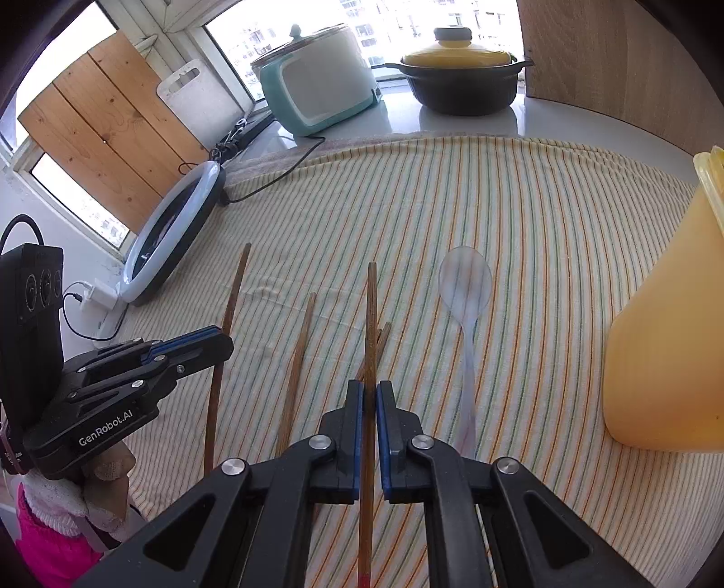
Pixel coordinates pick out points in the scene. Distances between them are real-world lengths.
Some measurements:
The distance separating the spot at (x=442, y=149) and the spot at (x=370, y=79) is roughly 21cm.
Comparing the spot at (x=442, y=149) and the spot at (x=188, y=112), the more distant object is the spot at (x=188, y=112).
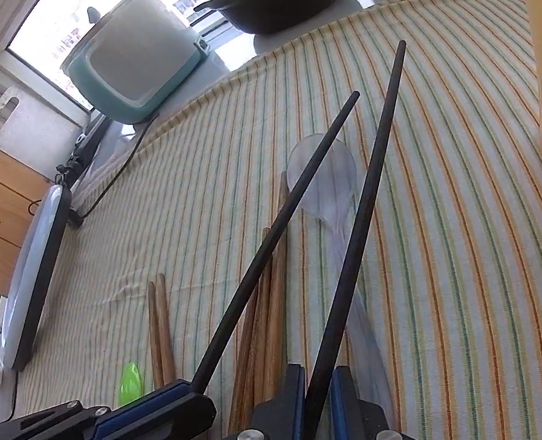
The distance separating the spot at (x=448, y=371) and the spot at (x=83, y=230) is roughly 38cm.
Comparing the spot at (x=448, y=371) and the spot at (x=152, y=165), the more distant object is the spot at (x=152, y=165).
